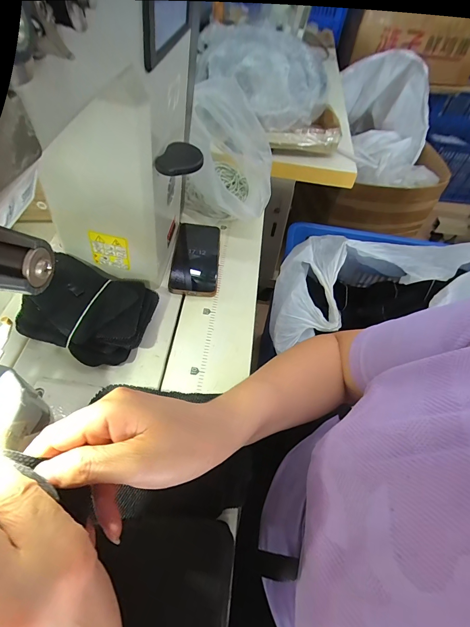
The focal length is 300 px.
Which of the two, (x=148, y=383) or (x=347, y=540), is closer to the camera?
(x=347, y=540)

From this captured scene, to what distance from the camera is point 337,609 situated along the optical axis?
0.570ft

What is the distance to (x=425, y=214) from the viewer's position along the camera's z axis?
116.6cm

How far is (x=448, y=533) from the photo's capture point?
0.161 m

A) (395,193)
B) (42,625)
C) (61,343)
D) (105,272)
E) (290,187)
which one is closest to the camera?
(42,625)

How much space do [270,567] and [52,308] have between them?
39.4 cm

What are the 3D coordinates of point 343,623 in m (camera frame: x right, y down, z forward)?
(0.060, 0.173, 0.168)

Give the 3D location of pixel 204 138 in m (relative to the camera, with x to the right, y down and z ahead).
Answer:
(-0.049, -0.278, 0.481)

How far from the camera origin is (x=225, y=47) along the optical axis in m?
0.588

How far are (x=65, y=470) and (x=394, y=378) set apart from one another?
0.785ft

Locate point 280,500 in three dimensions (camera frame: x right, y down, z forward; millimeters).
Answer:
(60, 247, 400)

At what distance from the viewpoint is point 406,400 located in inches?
8.45

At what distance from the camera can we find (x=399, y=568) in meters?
0.168

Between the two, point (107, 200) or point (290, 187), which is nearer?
point (107, 200)

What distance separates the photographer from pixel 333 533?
0.658ft

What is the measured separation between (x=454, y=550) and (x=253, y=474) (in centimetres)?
31.5

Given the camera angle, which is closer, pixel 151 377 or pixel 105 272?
pixel 151 377

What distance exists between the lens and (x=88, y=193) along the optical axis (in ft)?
1.068

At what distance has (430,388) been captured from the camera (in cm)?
20.7

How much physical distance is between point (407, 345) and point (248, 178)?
0.445 m

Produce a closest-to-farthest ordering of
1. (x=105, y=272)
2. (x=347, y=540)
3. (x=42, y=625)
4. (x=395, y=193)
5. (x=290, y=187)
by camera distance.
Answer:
1. (x=42, y=625)
2. (x=347, y=540)
3. (x=105, y=272)
4. (x=290, y=187)
5. (x=395, y=193)

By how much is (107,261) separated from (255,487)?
380 millimetres

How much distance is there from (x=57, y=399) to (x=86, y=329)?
0.282ft
